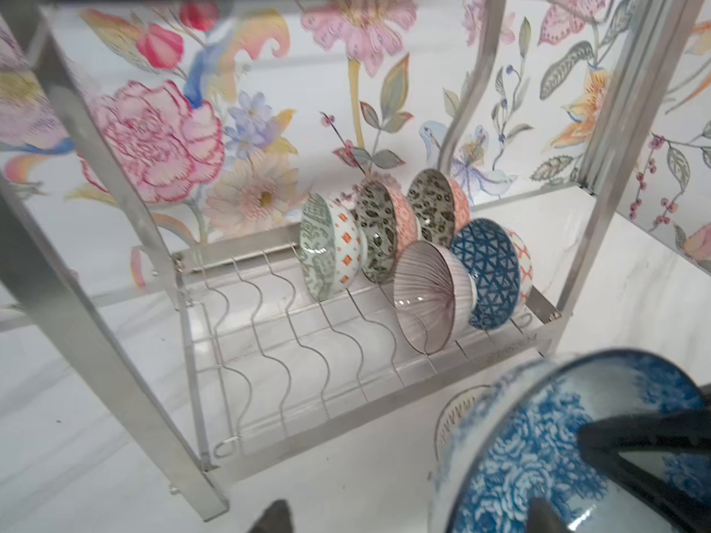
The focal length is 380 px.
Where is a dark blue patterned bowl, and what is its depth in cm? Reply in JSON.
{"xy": [483, 247], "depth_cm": 41.2}
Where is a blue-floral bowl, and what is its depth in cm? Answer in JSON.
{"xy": [510, 459], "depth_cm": 15.2}
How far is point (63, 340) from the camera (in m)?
0.180
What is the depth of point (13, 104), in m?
0.383
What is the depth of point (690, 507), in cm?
14.2
